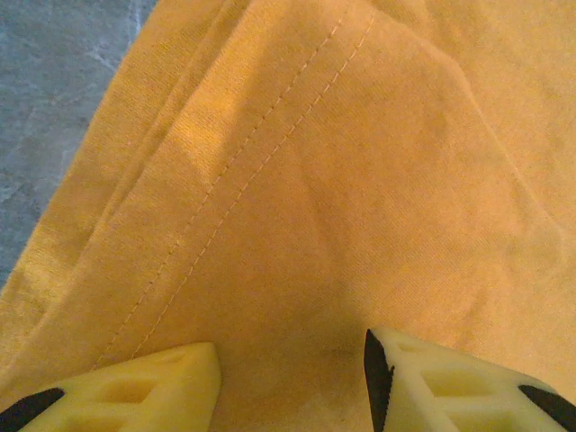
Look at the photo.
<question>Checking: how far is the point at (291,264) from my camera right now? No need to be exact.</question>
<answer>Roughly 91 millimetres.</answer>
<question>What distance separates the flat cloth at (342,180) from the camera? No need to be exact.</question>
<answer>Close to 92 millimetres.</answer>
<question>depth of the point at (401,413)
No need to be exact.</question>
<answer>Roughly 64 millimetres.</answer>
